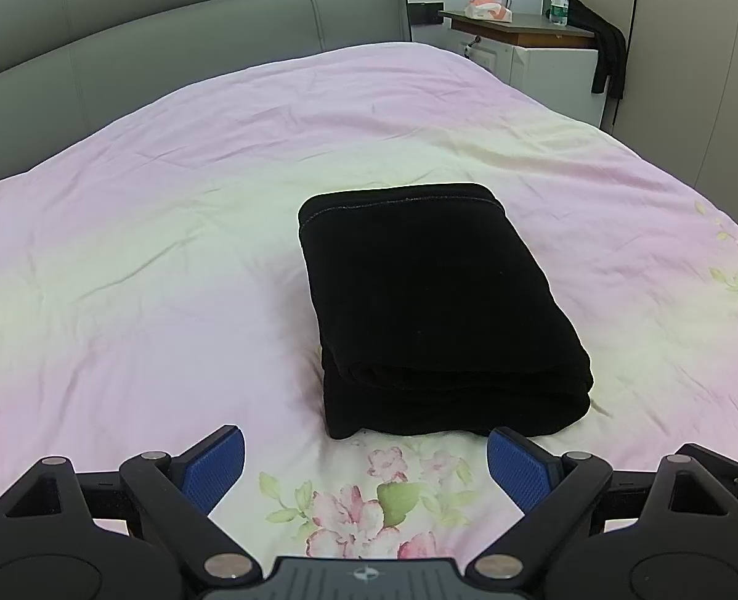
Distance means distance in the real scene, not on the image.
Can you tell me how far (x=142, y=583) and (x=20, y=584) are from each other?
0.021m

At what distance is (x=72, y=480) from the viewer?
76 millimetres

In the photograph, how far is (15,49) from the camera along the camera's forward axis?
2.271 ft

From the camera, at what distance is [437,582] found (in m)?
0.056

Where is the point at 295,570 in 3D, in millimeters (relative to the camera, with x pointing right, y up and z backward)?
(-11, -39, -58)

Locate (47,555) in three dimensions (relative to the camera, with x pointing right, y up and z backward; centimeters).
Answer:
(-5.1, -4.0, -5.0)

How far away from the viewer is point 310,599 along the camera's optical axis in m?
0.052

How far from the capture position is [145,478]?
82 millimetres

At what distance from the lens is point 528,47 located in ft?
5.817

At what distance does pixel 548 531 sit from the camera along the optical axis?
2.61 inches

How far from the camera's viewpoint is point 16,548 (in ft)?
0.162

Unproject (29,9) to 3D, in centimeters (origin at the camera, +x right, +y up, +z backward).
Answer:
(-76.9, 67.4, -66.3)

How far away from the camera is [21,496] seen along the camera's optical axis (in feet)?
0.218

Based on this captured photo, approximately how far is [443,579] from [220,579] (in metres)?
0.032
